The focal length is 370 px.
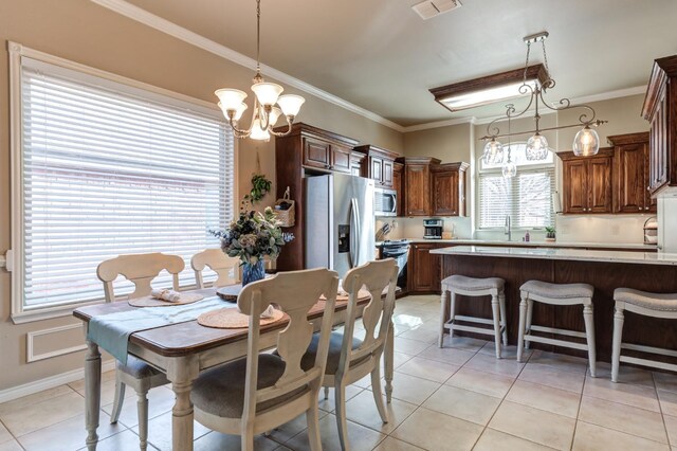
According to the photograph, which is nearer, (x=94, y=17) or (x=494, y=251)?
(x=94, y=17)

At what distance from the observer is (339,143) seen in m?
4.76

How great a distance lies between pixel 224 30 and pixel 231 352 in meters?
3.11

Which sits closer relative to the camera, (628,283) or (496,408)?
(496,408)

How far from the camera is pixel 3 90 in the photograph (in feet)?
8.21

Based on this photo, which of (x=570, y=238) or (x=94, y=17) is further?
(x=570, y=238)

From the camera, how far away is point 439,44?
12.5 ft

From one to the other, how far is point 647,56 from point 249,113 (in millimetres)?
4517

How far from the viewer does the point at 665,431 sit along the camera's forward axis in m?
2.14

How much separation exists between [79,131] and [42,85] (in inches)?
14.7

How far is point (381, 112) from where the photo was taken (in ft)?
20.3

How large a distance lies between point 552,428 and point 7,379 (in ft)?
11.8

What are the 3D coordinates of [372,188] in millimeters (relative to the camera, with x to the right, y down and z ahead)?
(466, -495, 4977)

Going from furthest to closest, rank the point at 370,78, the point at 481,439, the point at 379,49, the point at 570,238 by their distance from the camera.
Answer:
the point at 570,238, the point at 370,78, the point at 379,49, the point at 481,439

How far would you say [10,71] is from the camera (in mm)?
2512

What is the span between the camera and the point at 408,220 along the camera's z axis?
6.98m

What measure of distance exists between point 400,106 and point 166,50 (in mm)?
3569

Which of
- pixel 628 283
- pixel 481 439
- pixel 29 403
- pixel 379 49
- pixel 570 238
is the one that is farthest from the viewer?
pixel 570 238

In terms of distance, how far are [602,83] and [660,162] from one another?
2.49m

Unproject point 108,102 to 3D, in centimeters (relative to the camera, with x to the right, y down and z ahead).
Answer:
(-189, -101, 301)

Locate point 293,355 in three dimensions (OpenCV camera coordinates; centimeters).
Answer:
(-19, 55, 155)

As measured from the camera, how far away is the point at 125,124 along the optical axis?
3121 millimetres

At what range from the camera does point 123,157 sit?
311 centimetres
